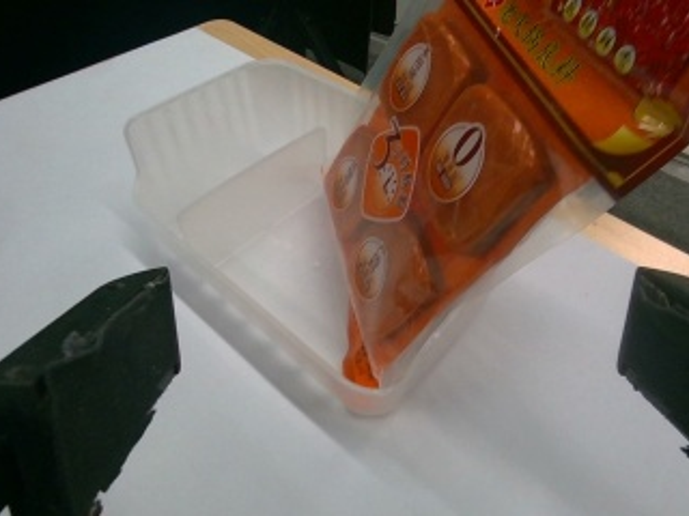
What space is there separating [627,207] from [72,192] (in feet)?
4.539

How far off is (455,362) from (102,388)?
9.70 inches

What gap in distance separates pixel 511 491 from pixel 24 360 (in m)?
0.247

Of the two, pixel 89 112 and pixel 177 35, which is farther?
pixel 177 35

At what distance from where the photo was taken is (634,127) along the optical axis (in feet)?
0.477

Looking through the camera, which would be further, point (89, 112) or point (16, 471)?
point (89, 112)

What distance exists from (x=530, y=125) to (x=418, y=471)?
0.596 ft

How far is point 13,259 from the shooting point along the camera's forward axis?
1.120 ft

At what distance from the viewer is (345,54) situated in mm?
1499

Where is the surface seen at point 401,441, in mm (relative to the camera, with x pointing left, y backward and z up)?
(-32, -257, -102)

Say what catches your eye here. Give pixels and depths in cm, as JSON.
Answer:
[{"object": "packet", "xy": [440, 181], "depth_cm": 21.4}]

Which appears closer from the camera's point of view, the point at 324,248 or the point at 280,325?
the point at 280,325

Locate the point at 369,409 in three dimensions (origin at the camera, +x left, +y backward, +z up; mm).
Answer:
(-13, -250, -81)

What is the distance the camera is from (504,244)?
19.1 cm

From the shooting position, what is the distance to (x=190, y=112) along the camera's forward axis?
1.059ft

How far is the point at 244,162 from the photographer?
1.250ft

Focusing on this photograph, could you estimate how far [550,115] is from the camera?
17.1 cm

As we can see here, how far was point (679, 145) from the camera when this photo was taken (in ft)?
0.439
